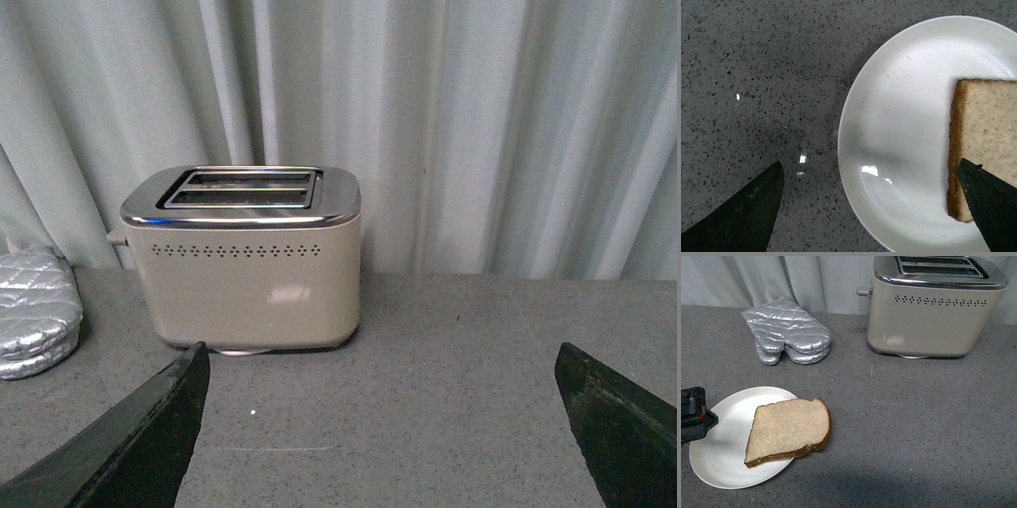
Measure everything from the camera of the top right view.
forward gap from the gripper tips along the tool axis to the plate near (x=901, y=105): 7.1 cm
the bread near (x=985, y=142) offset from the jaw tips along pointing direction: 5.2 cm
sideways and up-down end effector shift to the plate near (x=901, y=105): right by 3.1 cm, up by 0.2 cm
the bread near (x=985, y=142) side relative to gripper (left/right): right
